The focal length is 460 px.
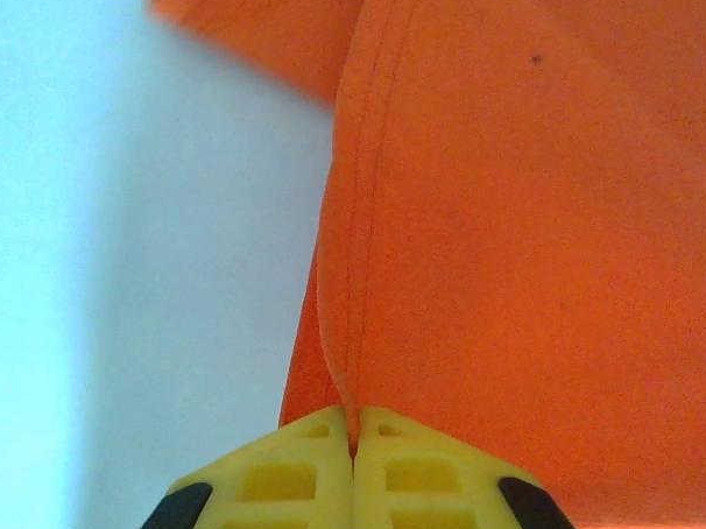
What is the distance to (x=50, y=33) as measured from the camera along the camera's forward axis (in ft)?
0.559

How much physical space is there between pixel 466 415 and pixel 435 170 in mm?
92

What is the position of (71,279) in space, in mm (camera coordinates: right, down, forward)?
(-115, 6, 185)

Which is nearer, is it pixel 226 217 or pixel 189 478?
pixel 189 478

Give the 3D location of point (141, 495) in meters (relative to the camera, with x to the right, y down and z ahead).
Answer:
(-0.093, 0.102, 0.200)

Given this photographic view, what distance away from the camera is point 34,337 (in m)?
0.190

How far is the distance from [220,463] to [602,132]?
0.174 metres

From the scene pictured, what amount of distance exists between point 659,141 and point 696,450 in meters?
0.122

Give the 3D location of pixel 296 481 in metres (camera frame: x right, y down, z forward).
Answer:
(-0.009, 0.035, 0.073)

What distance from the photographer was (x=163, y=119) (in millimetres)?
174

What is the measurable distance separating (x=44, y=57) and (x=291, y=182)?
10.6 cm

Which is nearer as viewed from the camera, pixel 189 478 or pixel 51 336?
pixel 189 478

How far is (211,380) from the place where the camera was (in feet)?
0.622

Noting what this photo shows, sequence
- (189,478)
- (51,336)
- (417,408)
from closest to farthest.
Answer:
(189,478), (417,408), (51,336)

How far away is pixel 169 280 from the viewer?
18.4 centimetres

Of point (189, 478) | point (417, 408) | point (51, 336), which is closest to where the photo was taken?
point (189, 478)

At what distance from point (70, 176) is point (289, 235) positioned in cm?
9.0

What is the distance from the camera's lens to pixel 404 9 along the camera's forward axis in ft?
0.542

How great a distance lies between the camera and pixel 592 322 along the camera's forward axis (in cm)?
18.1

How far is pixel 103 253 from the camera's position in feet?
0.600

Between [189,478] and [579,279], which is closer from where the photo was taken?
[189,478]

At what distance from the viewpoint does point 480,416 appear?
173 millimetres
